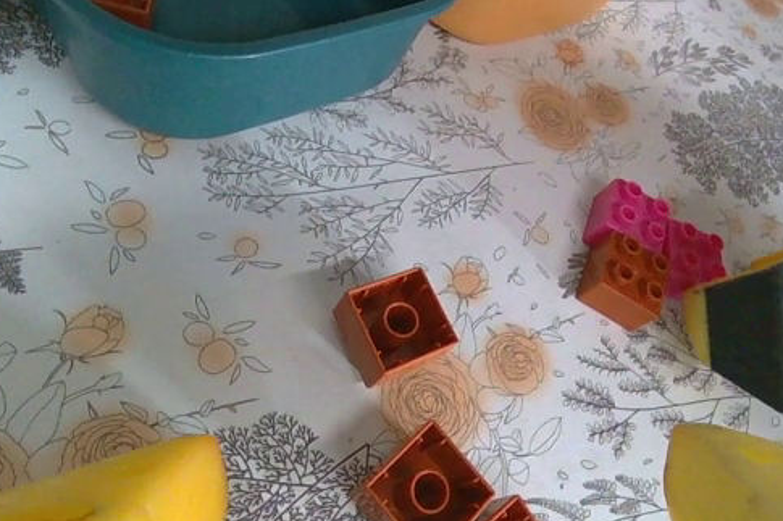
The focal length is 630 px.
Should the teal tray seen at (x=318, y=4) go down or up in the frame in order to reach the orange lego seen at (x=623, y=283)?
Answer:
down
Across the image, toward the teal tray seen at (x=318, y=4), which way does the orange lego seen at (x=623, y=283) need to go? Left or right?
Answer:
left
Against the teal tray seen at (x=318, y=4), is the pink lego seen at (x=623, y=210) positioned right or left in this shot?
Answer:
right
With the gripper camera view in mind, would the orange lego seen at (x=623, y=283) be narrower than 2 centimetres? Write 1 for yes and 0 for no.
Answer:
0
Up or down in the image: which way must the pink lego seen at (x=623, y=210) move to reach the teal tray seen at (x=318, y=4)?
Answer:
up
